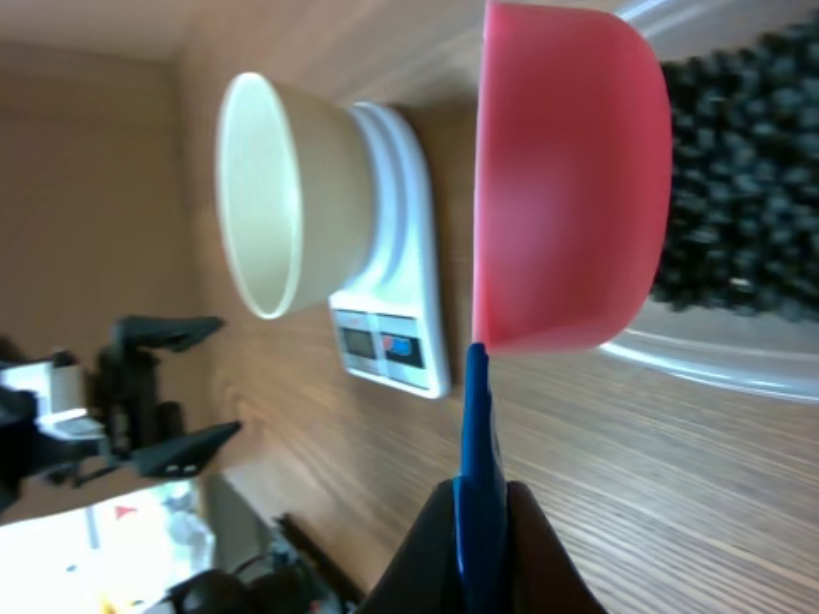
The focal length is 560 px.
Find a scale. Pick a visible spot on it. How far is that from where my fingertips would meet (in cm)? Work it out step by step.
Where the fingertips would meet: at (483, 508), depth ≈ 9.5 cm
Scale: at (385, 312), depth ≈ 42.7 cm
Ahead = object depth - fingertip depth = 42.7 - 9.5 = 33.2 cm
Right of the fingertips ≈ -7.6 cm
Down from the fingertips ≈ -2.9 cm
Total distance = √(ahead² + right² + down²) = √(33.2² + (-7.6)² + (-2.9)²) = 34.2 cm
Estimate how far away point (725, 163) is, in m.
0.192
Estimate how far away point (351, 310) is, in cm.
47.5
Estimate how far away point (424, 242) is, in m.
0.384
